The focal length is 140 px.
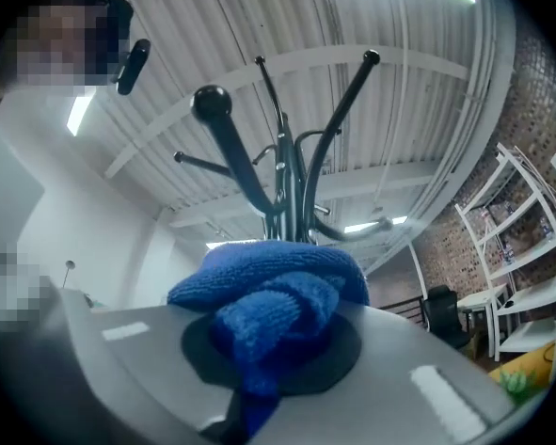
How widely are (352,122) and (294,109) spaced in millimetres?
705

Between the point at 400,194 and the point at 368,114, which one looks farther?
the point at 400,194

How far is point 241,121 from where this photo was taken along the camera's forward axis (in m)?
1.382

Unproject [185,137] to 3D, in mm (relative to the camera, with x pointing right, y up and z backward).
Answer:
(-1206, 1097, -1483)

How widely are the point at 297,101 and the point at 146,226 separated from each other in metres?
3.395

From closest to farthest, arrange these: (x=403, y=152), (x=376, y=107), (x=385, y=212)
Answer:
(x=376, y=107)
(x=403, y=152)
(x=385, y=212)

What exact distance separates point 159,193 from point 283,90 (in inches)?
112.52

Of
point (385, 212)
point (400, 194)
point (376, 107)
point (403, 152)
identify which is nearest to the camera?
point (376, 107)

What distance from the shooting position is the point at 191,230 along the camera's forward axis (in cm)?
334.0

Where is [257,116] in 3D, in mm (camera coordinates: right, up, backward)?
(-229, 1178, -1337)

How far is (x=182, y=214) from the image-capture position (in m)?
2.714

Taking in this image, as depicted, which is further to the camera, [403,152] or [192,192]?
[192,192]

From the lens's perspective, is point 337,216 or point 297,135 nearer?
point 297,135

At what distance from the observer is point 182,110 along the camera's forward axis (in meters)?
1.000

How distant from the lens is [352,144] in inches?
63.06

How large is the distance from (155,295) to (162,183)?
2.312 m

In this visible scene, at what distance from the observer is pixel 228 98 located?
0.057 m

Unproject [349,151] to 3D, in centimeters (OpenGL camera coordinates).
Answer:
(98.6, 96.3, -170.6)

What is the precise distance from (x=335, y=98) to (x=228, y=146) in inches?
69.54

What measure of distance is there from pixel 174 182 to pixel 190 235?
1748 mm

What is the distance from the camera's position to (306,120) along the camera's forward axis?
4.538 ft

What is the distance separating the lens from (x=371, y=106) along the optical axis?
114.7 cm

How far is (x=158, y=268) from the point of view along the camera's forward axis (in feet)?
8.042
